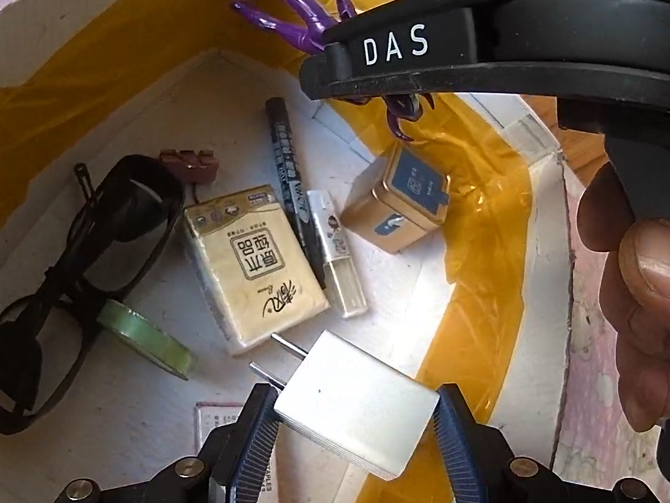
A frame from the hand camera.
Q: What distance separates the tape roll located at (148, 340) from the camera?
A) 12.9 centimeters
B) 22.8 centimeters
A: A
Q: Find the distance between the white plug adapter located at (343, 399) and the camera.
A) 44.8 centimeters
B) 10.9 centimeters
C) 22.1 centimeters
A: B
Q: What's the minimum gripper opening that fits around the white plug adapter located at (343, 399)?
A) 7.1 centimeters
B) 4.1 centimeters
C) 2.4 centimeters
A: B
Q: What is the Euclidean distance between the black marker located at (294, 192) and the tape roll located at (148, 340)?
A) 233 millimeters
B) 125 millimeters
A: B
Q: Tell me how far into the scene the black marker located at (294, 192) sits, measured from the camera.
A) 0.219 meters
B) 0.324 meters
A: A
